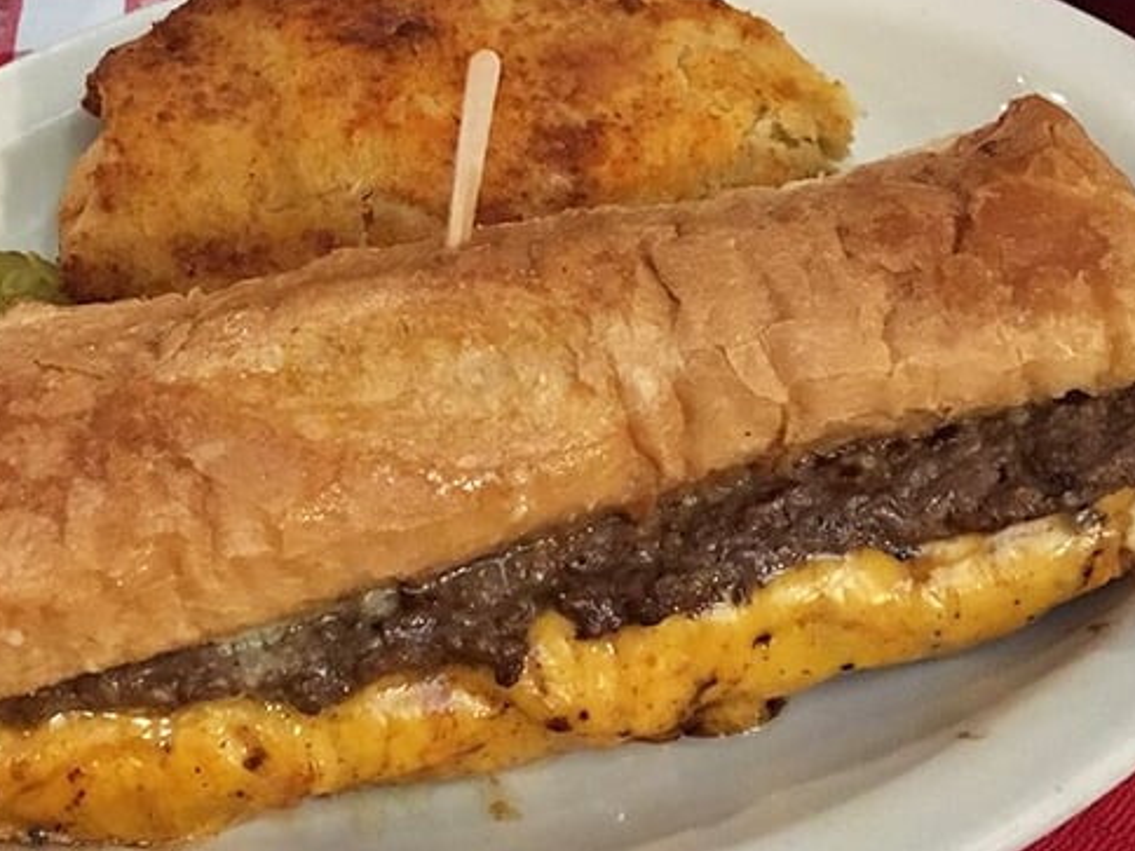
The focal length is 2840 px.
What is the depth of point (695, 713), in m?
0.534
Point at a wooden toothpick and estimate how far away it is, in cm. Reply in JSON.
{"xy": [472, 141], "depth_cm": 54.3}
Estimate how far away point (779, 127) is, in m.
0.610
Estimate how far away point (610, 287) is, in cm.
54.1
